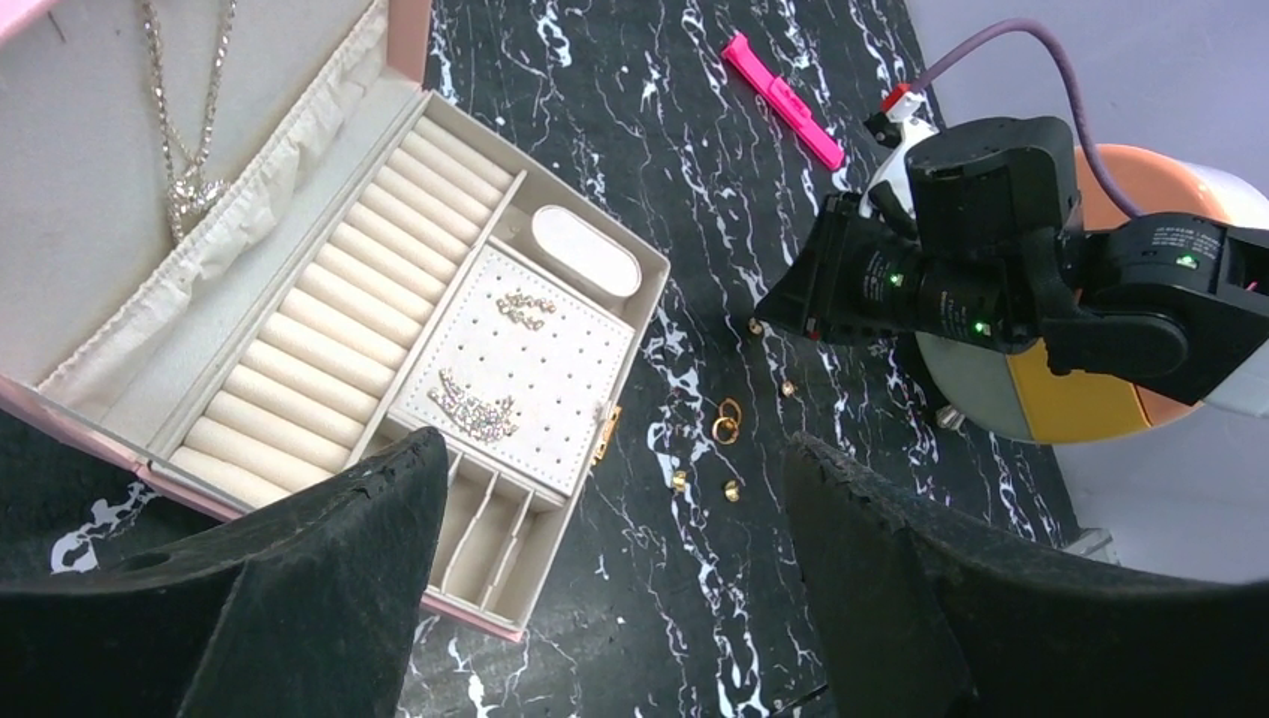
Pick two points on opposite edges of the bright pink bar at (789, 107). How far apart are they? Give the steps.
Real span ~ 16.7 cm
Edges: (729, 43), (845, 166)
Span in pixels = sqrt((845 - 729)**2 + (166 - 43)**2) = 169 px
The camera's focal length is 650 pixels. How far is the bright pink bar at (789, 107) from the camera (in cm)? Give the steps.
Depth = focal length * real span / span in pixels = 650 * 16.7 / 169 = 64.2 cm
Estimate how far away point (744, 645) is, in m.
0.451
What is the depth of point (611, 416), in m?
0.350
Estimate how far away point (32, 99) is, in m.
0.146
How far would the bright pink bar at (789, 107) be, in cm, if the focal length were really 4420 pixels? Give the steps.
Depth = focal length * real span / span in pixels = 4420 * 16.7 / 169 = 436.8 cm
